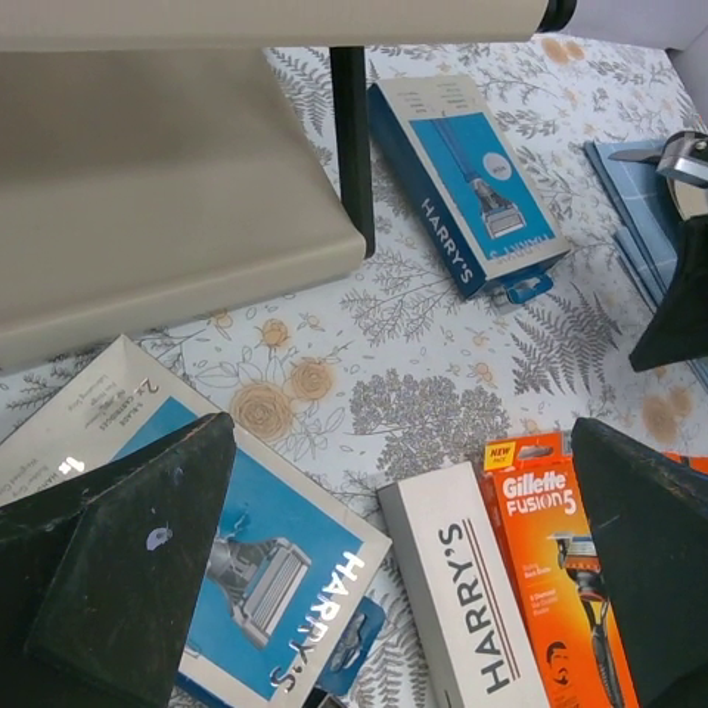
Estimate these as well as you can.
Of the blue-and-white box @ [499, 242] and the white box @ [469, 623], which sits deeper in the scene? The blue-and-white box, it's more distant.
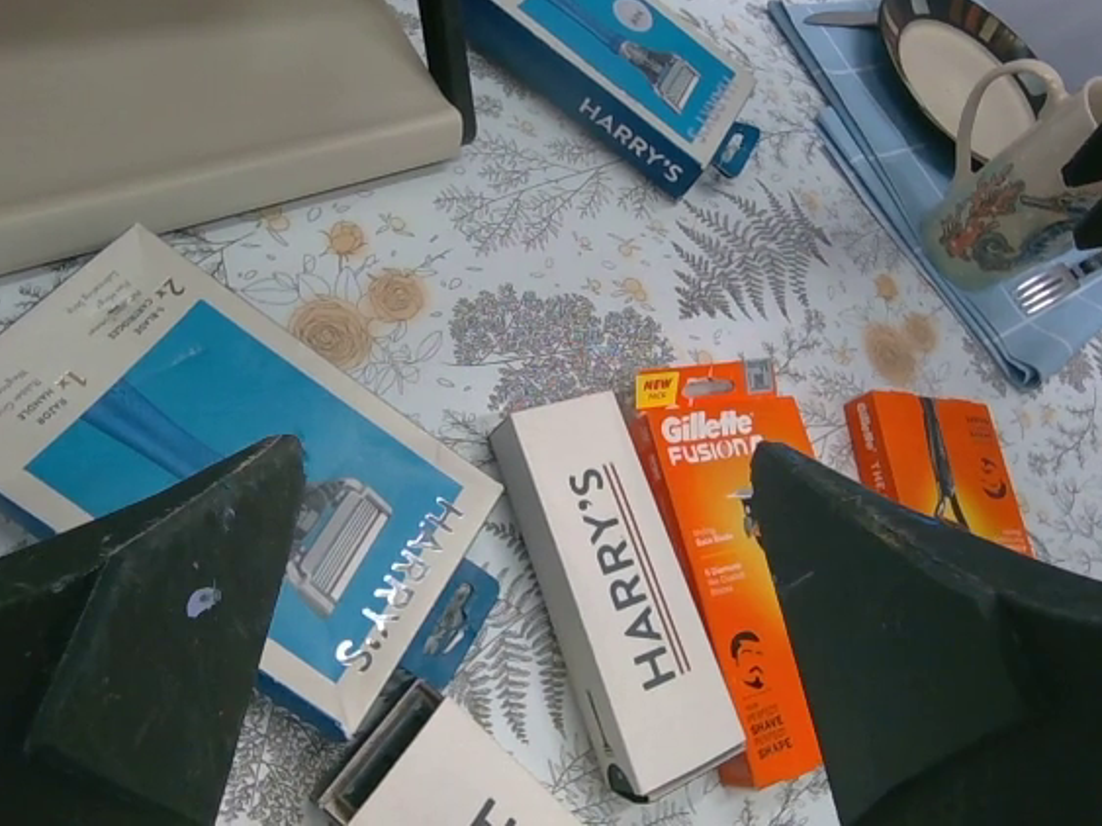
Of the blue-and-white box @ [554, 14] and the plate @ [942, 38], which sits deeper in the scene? The plate, it's more distant.
